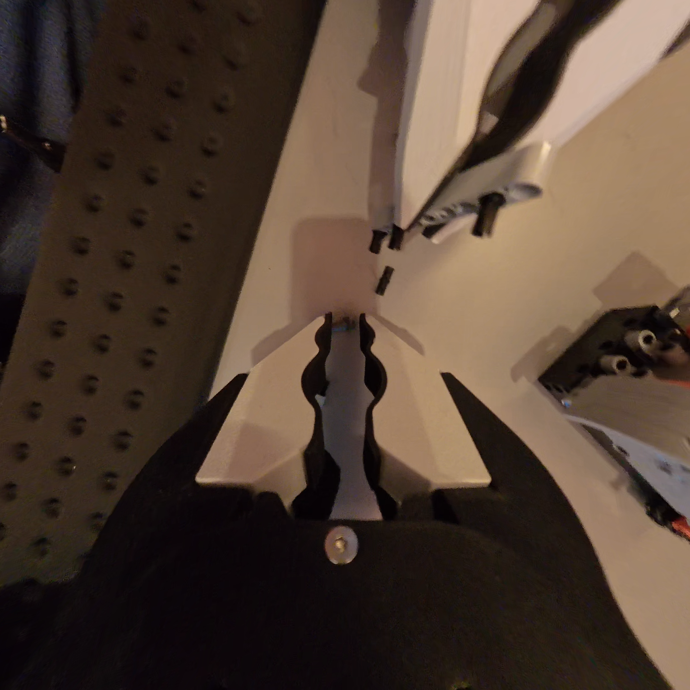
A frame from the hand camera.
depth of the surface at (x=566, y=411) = 5 inches
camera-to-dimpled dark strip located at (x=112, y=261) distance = 6 inches
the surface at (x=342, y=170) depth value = 6 inches
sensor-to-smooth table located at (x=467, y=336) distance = 6 inches
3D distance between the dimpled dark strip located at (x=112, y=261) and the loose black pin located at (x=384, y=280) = 5 inches
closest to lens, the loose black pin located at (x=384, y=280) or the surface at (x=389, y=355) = the surface at (x=389, y=355)
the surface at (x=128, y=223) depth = 6 inches
